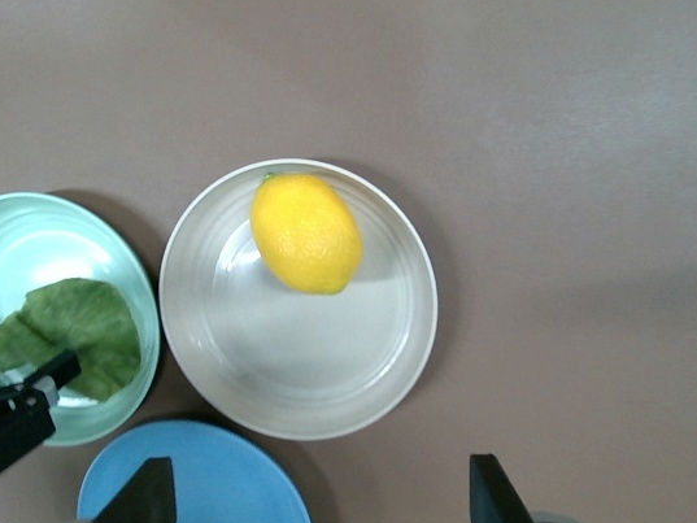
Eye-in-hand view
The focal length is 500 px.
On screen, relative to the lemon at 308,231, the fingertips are lower.
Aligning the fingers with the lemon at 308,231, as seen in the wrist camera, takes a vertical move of 2.8 in up.
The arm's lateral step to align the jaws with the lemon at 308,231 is 0.7 in left.
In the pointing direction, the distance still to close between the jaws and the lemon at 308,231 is 5.8 in.
